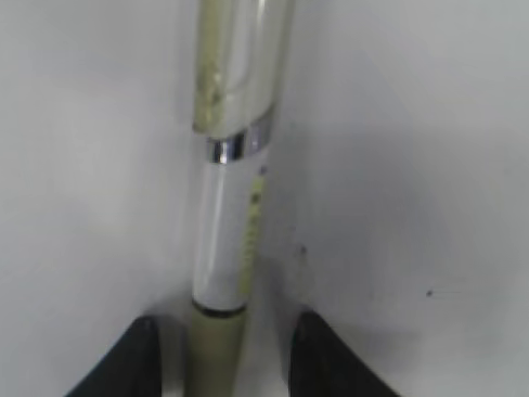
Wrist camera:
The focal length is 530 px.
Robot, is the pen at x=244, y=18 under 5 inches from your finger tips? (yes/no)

yes

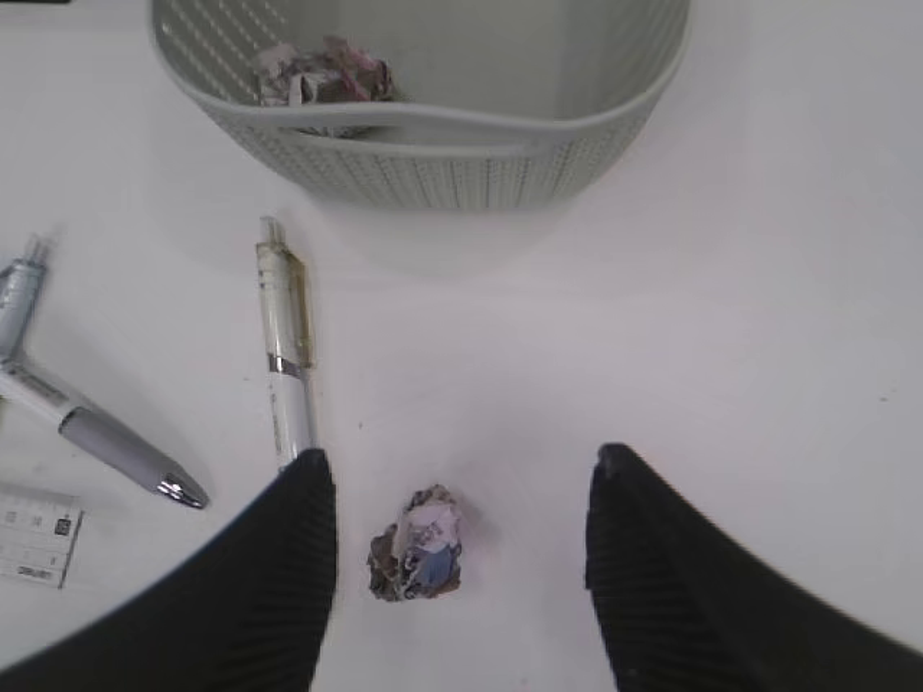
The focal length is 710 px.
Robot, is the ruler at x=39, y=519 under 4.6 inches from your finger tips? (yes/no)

no

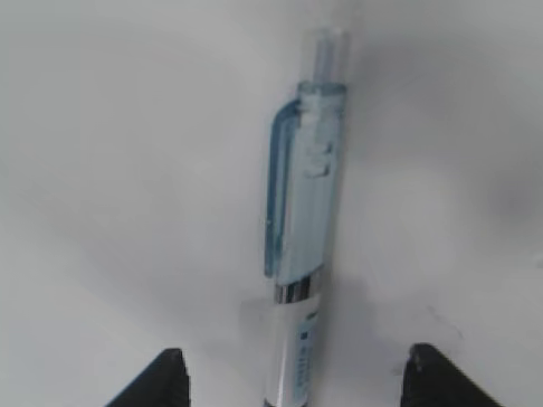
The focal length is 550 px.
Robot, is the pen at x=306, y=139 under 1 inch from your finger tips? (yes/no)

no

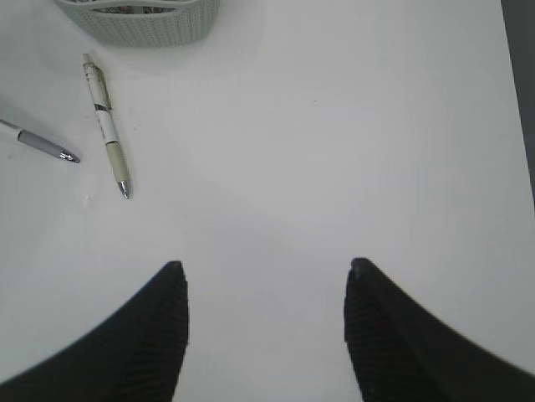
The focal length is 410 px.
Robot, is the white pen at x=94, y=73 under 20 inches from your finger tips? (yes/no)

yes

